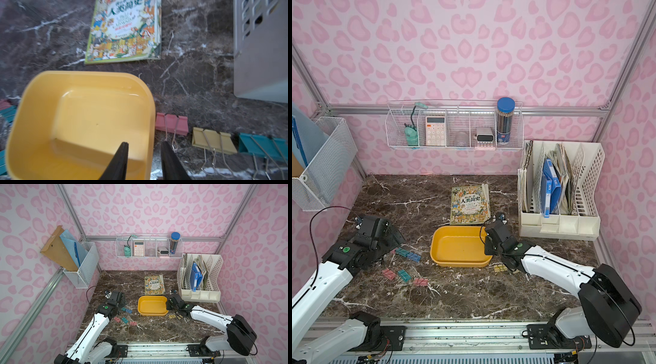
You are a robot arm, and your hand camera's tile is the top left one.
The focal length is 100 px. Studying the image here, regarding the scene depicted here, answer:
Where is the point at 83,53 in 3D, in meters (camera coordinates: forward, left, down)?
(0.262, 0.154, -0.088)

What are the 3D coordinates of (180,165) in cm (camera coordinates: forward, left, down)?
(6.7, -2.5, 4.6)

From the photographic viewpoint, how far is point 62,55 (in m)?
0.280

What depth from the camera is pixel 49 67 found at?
282 millimetres

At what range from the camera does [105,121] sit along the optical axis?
0.198 meters

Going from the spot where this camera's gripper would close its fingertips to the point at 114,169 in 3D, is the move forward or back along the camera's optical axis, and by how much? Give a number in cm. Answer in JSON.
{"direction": "back", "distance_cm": 3.2}

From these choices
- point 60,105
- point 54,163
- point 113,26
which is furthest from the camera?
point 113,26

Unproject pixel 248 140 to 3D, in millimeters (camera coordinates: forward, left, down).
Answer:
(141, -149, 65)

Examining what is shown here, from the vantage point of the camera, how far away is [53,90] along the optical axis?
0.210 meters

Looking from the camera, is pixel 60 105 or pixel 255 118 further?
pixel 60 105

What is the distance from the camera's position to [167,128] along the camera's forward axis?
16.0cm

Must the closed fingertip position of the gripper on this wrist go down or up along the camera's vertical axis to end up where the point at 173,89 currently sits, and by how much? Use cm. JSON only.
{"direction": "up", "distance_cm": 5.2}

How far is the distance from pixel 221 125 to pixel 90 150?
233mm

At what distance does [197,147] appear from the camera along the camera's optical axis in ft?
0.529

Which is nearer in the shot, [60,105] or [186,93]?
[186,93]

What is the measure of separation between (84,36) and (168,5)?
225 millimetres

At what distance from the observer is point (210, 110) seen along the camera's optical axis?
0.168 m

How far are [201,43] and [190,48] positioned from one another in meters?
0.022

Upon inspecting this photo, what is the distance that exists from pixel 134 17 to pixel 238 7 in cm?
20.2

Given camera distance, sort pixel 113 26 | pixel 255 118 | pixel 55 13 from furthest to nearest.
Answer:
1. pixel 55 13
2. pixel 113 26
3. pixel 255 118

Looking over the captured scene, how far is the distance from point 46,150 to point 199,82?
31.9 cm

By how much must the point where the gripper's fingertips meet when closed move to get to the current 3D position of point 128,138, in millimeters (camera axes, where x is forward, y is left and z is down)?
(86, 26, 30)

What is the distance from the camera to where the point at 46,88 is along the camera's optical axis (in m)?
0.199

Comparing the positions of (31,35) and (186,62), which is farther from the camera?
(31,35)

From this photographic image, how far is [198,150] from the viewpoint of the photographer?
0.525ft

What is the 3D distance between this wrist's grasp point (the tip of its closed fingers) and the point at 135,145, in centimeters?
9.1

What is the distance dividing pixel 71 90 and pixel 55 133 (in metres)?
0.090
